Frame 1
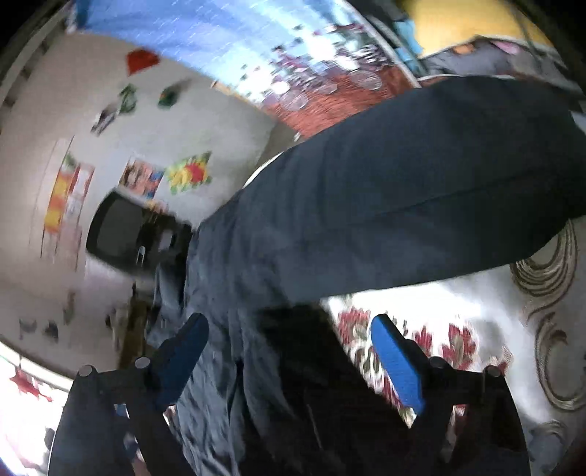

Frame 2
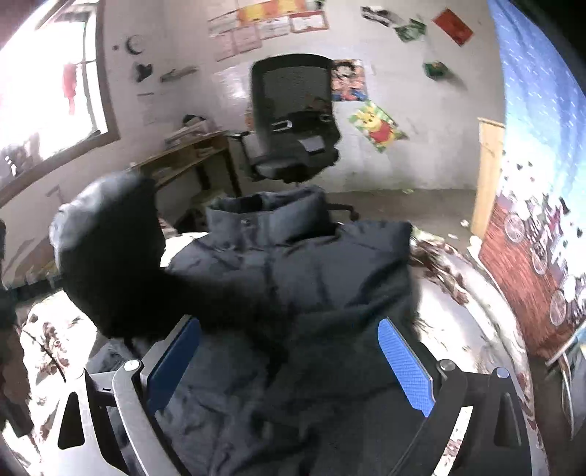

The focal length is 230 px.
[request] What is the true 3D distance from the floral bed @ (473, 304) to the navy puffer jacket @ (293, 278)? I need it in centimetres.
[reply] Around 27.6 centimeters.
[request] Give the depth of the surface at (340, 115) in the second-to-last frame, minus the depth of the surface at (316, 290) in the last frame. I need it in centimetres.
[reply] 45.1 centimeters.
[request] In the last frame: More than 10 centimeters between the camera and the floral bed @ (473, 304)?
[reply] Yes.
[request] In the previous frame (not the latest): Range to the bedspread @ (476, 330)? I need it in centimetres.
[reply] Around 9.9 centimeters.
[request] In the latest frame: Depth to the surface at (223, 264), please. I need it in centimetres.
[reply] Around 41.7 centimeters.
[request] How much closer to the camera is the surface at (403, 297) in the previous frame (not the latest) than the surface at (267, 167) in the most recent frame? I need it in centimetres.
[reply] 83.8 centimeters.
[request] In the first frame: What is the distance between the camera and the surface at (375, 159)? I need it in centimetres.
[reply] Around 12.2 centimeters.
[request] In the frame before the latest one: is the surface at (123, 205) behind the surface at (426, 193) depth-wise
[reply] Yes.
